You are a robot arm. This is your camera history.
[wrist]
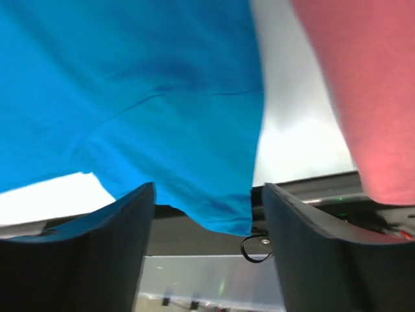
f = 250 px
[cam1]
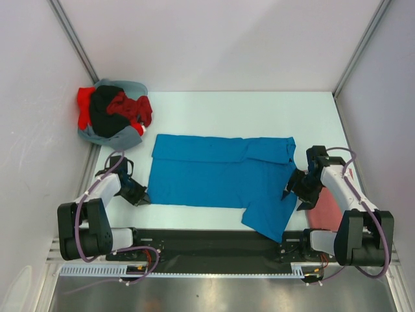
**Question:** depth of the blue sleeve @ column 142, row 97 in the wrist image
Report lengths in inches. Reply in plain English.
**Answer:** 7.0in or so.

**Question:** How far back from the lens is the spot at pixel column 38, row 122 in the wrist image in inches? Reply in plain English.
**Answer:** Roughly 8.5in.

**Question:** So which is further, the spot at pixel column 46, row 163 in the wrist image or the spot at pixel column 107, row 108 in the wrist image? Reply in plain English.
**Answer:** The spot at pixel column 46, row 163 in the wrist image is the more distant one.

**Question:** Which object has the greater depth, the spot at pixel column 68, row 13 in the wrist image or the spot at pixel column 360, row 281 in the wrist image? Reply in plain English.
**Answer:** The spot at pixel column 68, row 13 in the wrist image, it's more distant.

